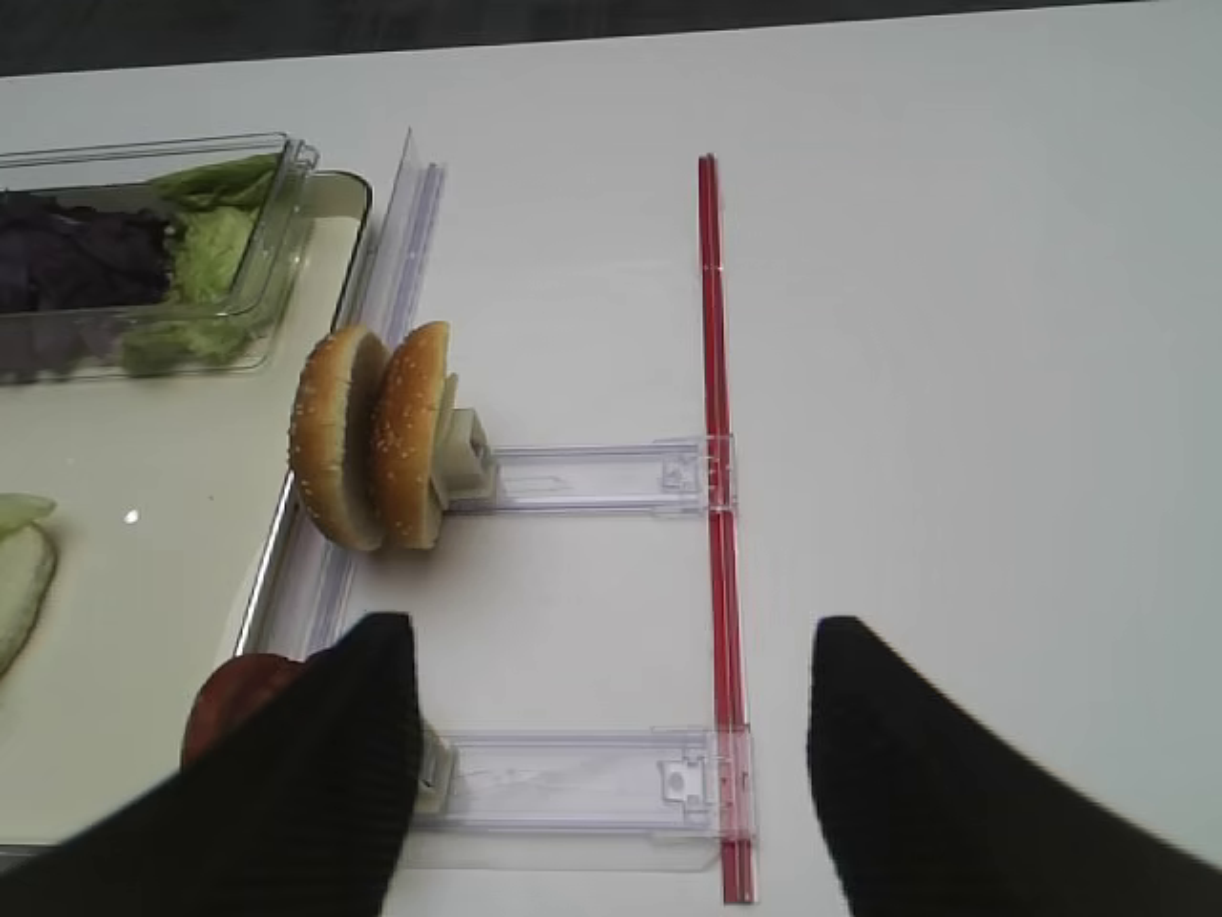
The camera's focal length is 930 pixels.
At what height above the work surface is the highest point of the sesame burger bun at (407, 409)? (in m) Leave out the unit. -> 0.084
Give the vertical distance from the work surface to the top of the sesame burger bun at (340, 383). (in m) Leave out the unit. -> 0.094
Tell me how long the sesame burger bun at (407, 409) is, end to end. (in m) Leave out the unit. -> 0.084
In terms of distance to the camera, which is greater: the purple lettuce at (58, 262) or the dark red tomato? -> purple lettuce
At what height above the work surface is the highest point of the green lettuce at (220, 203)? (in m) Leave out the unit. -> 0.047
